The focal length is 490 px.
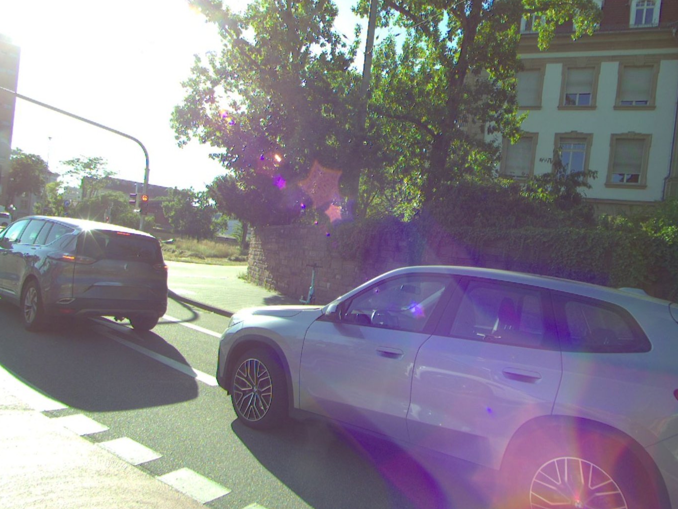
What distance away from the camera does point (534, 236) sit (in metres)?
9.95

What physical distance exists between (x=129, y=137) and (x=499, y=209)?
1513cm

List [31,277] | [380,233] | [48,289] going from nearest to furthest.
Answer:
[48,289], [31,277], [380,233]

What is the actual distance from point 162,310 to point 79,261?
140 centimetres

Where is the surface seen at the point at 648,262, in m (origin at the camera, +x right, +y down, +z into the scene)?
(5.49, 0.13, 8.58)

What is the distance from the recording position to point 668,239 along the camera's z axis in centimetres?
847

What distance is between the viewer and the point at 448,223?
1163cm

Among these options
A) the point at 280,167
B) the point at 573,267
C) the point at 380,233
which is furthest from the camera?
the point at 280,167

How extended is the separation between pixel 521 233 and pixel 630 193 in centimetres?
2184

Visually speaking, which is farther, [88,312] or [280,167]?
[280,167]

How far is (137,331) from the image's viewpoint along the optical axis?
8.41 meters

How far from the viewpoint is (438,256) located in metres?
11.6

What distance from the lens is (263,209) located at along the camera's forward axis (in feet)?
66.3

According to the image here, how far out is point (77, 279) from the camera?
6.98m

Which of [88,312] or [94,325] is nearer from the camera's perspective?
[88,312]

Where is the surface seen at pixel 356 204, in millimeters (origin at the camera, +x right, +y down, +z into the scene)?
(600, -1579, 16252)

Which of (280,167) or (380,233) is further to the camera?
(280,167)

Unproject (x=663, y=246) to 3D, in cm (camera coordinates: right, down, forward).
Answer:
(572, -13, 853)

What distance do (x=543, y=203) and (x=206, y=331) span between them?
9.00 meters

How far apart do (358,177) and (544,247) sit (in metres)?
6.50

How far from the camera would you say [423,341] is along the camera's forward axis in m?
3.47

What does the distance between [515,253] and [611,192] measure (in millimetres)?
21639

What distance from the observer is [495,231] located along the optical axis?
1065 cm
